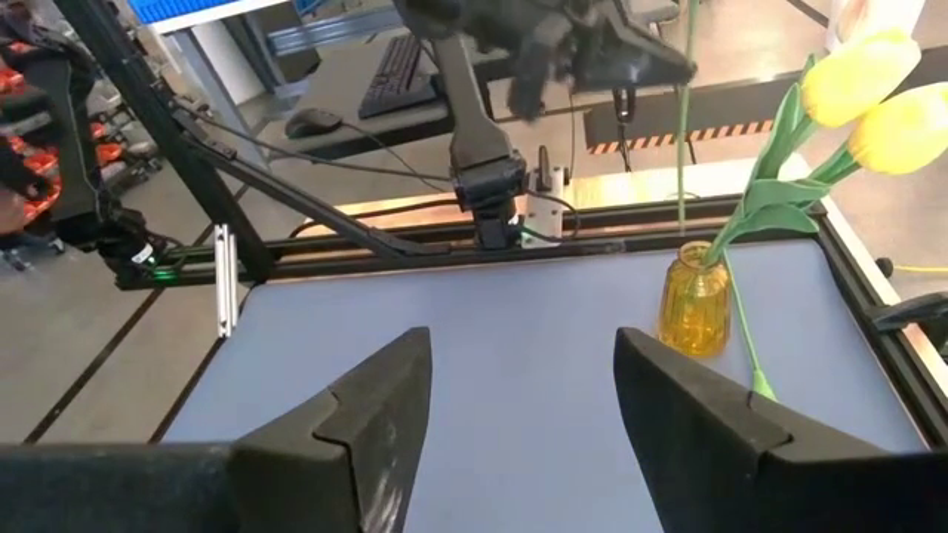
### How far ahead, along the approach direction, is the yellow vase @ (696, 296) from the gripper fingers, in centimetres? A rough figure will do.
About 29 centimetres along the axis.

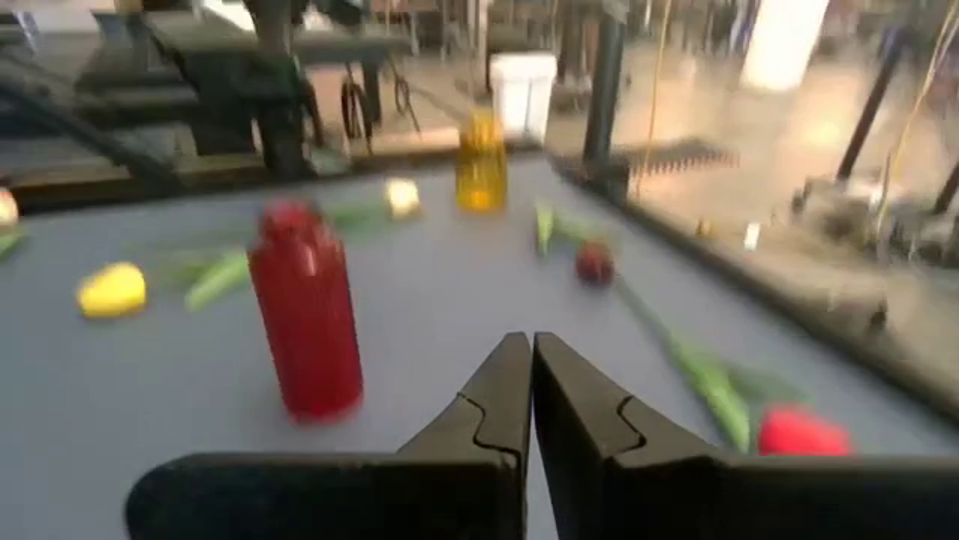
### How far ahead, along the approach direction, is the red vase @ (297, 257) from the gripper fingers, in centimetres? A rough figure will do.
About 14 centimetres along the axis.

